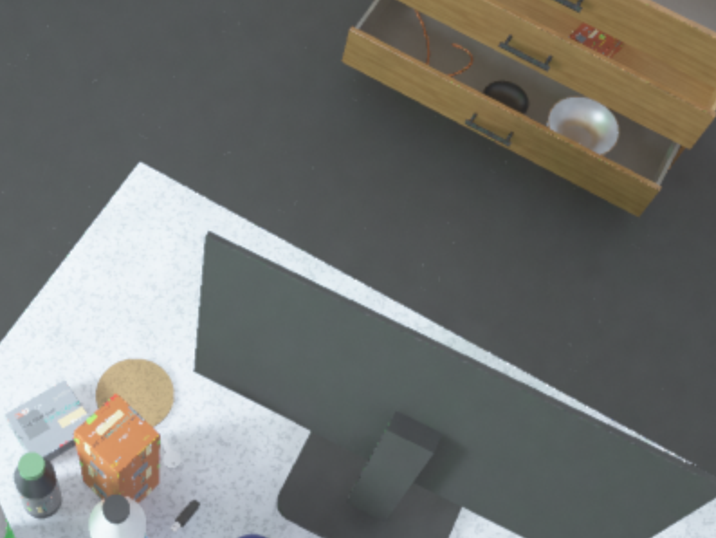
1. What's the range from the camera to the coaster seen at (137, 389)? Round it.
1.4 metres
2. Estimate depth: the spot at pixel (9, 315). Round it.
2.2 metres
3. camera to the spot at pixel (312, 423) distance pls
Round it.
1.3 metres
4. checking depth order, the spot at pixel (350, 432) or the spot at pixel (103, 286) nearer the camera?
the spot at pixel (350, 432)
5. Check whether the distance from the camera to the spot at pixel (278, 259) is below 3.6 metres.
yes
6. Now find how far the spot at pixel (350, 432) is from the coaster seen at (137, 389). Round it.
0.3 metres
